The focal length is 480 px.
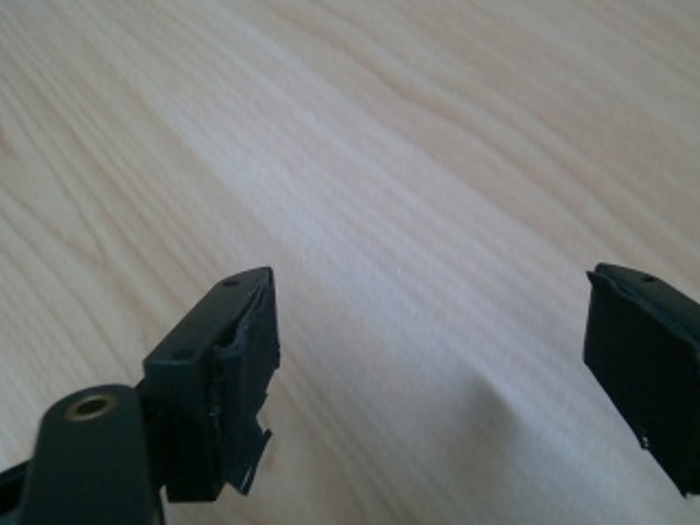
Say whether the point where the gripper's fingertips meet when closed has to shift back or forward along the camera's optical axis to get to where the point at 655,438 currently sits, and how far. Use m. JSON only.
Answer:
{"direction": "back", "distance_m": 0.038}

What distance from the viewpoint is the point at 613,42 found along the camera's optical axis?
194 mm

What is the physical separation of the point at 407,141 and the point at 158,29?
0.315ft

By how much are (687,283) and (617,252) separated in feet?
0.080

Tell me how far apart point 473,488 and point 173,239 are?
10.1 cm

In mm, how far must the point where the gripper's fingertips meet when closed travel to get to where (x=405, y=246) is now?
31

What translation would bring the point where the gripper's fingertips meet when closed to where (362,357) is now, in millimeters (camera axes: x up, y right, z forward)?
(-18, -16, 13)

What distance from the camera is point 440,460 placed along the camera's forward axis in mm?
114

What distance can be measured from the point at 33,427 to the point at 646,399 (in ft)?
0.414

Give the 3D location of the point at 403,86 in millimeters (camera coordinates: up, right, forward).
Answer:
(63, 20, 170)

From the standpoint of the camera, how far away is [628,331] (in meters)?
0.078

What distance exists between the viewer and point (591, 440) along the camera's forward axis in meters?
0.118

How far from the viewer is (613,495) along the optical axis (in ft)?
0.371

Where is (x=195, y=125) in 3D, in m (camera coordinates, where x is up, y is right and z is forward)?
(0.043, -0.048, 0.154)

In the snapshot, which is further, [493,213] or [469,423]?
[493,213]

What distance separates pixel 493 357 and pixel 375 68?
11.1cm

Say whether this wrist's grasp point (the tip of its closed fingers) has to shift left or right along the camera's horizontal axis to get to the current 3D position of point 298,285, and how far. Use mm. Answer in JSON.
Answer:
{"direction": "left", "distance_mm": 33}

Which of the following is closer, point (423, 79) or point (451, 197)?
point (451, 197)

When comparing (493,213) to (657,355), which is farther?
(493,213)

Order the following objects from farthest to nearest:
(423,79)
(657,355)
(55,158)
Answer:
(423,79), (55,158), (657,355)

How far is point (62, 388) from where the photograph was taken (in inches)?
4.58

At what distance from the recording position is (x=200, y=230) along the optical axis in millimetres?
137

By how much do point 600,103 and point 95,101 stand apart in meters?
0.178

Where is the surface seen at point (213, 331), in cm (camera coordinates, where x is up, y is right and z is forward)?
(-1.0, -2.0, 7.2)

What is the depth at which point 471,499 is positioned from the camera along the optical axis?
11.1cm

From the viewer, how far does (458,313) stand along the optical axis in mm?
132

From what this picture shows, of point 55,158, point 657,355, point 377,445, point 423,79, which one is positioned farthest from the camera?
point 423,79
